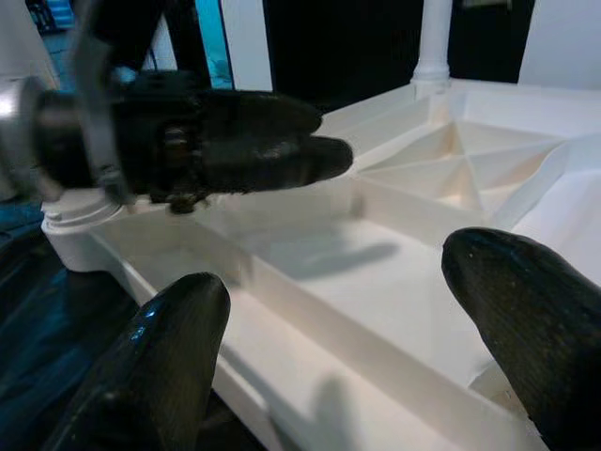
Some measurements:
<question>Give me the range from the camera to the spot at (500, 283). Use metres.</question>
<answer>That's 0.077 m.</answer>
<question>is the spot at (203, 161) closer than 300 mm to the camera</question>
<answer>Yes</answer>
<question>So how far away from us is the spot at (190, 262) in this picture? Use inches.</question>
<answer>Looks like 9.7 in.</answer>
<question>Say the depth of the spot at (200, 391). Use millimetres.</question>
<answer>About 80 mm.</answer>
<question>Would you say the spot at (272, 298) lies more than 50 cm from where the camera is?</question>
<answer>No</answer>
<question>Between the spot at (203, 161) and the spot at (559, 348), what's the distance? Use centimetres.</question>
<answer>Approximately 13.5 cm.</answer>
